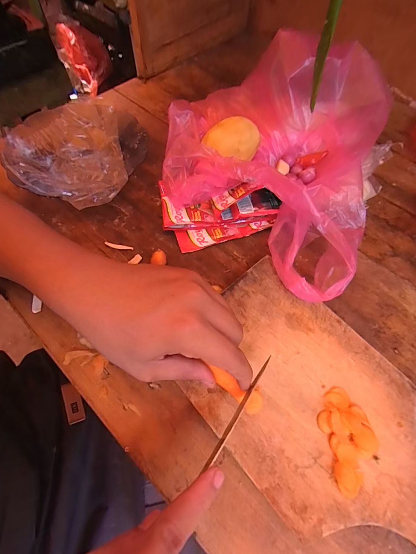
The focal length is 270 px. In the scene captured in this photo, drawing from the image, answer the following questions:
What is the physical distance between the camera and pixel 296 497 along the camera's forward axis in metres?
0.208

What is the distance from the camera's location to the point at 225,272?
31.6 centimetres

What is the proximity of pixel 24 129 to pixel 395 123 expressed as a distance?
57.3cm

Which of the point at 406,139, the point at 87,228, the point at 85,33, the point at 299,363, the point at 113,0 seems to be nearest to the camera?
the point at 299,363

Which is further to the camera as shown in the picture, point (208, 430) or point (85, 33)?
point (85, 33)

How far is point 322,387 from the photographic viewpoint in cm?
24.6

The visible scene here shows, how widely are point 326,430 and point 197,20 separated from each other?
658mm

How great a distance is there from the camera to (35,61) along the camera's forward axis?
0.900m

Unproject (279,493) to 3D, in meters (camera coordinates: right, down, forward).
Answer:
(0.055, 0.168, 0.208)

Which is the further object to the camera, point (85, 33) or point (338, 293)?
point (85, 33)

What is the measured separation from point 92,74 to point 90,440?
6.195 feet

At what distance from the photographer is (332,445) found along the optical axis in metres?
0.224

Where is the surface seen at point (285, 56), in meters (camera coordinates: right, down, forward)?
(0.091, -0.259, 0.317)

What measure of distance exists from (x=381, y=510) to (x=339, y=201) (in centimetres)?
27.5

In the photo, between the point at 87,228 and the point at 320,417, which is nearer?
the point at 320,417

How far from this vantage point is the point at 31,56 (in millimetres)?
881

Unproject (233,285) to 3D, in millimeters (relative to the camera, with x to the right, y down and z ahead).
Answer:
(27, 9, 290)

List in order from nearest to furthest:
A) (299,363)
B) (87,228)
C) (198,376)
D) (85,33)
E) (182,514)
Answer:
1. (182,514)
2. (198,376)
3. (299,363)
4. (87,228)
5. (85,33)

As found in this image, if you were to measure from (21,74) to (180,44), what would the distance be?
2.564 feet

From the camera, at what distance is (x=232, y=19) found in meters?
0.532

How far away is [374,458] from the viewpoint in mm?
219

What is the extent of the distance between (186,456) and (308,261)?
24.5 cm

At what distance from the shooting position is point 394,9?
0.412 metres
